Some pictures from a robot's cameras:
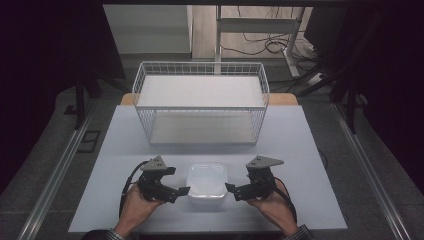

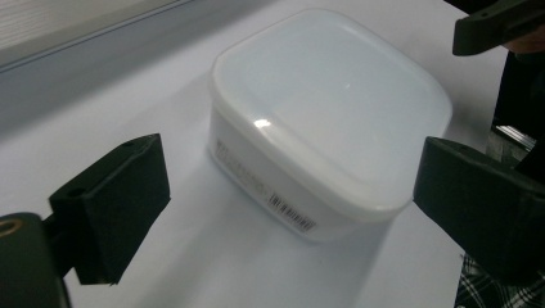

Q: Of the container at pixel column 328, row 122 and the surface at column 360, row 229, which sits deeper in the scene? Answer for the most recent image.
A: surface at column 360, row 229
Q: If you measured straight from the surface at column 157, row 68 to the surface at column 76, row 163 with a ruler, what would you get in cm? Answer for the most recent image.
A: 9
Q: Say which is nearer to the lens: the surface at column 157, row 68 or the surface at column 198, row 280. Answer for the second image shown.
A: surface at column 198, row 280
